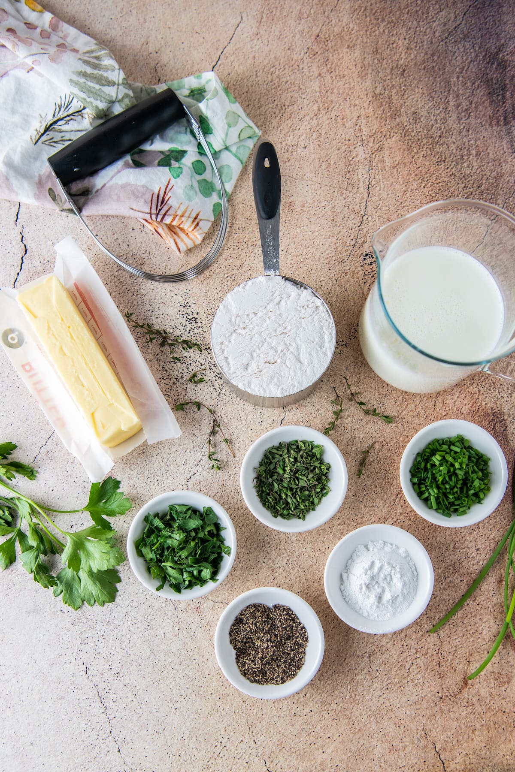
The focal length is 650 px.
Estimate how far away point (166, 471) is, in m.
0.47
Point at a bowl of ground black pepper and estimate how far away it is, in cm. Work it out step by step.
Pixel: (268, 643)
Edges: (259, 587), (280, 698)
Size in the image = sqrt((280 - 259)^2 + (698 - 587)^2) = 113 px
Physical size: about 7.6 cm
Depth = focal length * physical size / size in the image = 650 * 7.6 / 113 = 43.7 cm
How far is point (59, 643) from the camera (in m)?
0.47
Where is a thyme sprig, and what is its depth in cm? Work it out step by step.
Pixel: (164, 337)
Edges: (125, 317), (201, 351)
Size in the image = sqrt((201 - 125)^2 + (351 - 317)^2) = 83 px
Physical size: about 6.0 cm
Depth = focal length * physical size / size in the image = 650 * 6.0 / 83 = 47.0 cm
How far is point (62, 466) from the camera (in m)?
0.47
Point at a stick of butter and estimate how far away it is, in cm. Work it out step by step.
Pixel: (79, 360)
Edges: (35, 285), (123, 439)
Size in the image = sqrt((123 - 35)^2 + (439 - 285)^2) = 177 px
Physical size: about 11.9 cm
Depth = focal length * physical size / size in the image = 650 * 11.9 / 177 = 43.7 cm
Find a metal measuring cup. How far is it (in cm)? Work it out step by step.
Pixel: (271, 262)
Edges: (264, 140), (276, 406)
Size in the image = sqrt((276 - 264)^2 + (406 - 140)^2) = 266 px
Physical size: about 17.8 cm
Depth = focal length * physical size / size in the image = 650 * 17.8 / 266 = 43.5 cm
